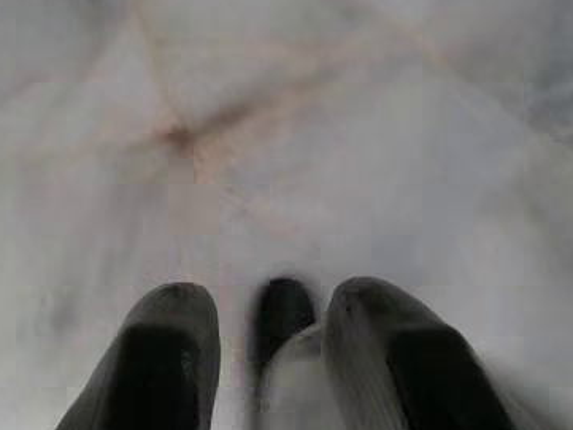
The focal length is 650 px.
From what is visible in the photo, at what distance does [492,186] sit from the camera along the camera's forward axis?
658 mm

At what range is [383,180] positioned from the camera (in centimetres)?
65.4

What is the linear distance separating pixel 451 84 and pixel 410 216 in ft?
0.453

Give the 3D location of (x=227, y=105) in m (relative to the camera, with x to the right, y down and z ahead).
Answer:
(-0.060, -0.109, 0.654)

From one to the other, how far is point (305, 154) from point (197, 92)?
12.5 centimetres

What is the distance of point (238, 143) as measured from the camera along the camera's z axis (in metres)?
0.650

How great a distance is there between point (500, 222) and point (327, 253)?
17.2 centimetres

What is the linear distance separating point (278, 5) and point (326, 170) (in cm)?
17.4

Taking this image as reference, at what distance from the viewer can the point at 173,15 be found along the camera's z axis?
66.0cm

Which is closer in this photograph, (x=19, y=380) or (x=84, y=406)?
(x=84, y=406)

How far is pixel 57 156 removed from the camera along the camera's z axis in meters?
0.637

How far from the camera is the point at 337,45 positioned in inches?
26.24

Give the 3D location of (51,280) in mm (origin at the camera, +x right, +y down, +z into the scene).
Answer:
(-235, 65, 623)

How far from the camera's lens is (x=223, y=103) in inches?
25.72

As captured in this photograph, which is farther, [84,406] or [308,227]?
[308,227]

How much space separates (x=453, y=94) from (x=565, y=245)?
184 millimetres

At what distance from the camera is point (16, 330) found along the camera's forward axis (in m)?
0.616

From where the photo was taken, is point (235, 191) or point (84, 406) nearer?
point (84, 406)

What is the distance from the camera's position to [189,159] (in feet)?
2.116

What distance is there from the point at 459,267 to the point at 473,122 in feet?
0.472

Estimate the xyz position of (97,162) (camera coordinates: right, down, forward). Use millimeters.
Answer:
(-190, -52, 638)
